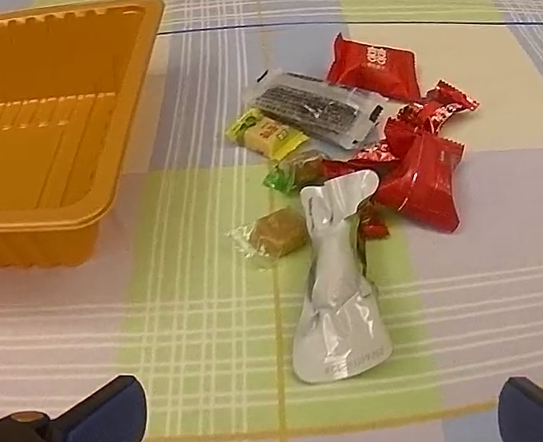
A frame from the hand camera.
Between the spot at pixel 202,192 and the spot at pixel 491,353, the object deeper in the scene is the spot at pixel 202,192.
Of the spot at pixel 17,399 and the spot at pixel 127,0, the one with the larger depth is the spot at pixel 127,0.
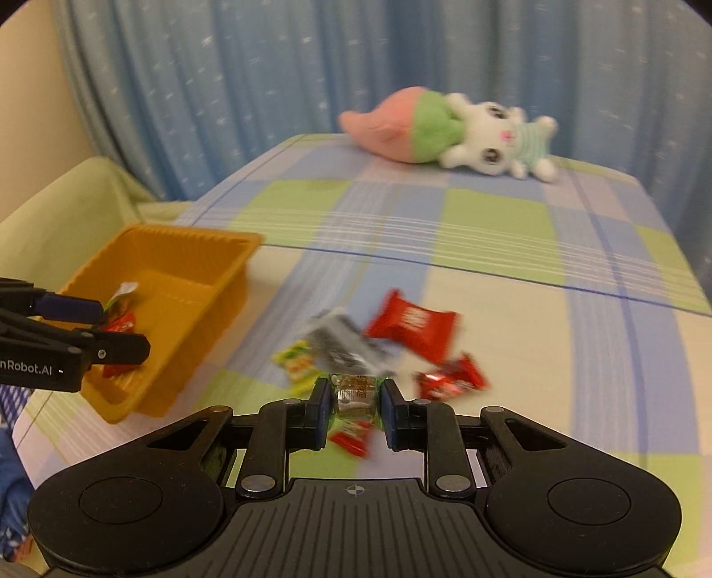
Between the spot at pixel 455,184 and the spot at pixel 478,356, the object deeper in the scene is the spot at pixel 455,184.
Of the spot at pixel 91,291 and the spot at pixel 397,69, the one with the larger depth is the spot at pixel 397,69.
